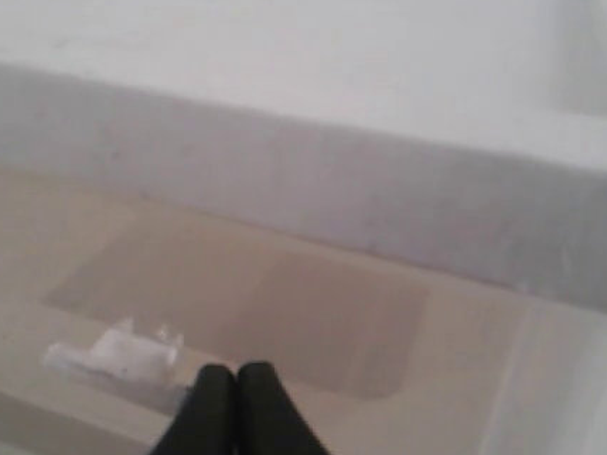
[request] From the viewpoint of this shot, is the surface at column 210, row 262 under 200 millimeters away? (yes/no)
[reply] Yes
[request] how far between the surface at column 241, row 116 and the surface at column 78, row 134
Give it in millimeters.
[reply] 26 millimeters
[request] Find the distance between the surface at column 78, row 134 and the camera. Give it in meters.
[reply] 0.100 meters
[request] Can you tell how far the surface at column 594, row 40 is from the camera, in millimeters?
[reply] 144 millimeters
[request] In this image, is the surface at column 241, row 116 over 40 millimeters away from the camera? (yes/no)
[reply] Yes
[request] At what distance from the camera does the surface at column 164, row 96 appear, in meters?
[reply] 0.094 meters
